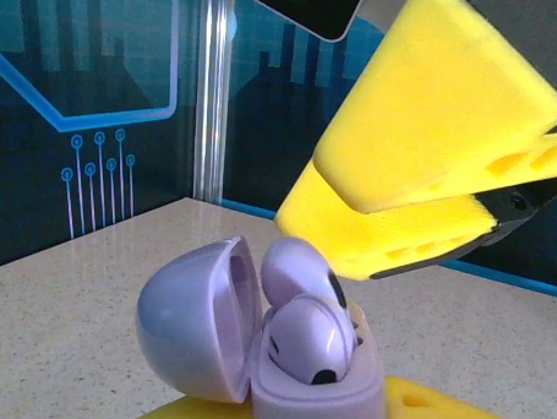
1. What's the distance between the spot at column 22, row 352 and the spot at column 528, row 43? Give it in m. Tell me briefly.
0.453 m or so.
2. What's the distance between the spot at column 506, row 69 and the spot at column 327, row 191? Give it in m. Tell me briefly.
0.051 m or so.
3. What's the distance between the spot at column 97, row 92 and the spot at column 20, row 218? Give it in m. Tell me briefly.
0.185 m or so.
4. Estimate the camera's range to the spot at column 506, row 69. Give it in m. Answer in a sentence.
That's 0.073 m.
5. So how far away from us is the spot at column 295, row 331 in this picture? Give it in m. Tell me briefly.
0.069 m.
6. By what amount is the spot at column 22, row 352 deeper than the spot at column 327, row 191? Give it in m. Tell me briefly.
About 0.302 m.
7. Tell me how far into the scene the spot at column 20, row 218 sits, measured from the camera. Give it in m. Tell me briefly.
Somewhere near 0.572 m.
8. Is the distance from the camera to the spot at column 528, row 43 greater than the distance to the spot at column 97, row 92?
No.
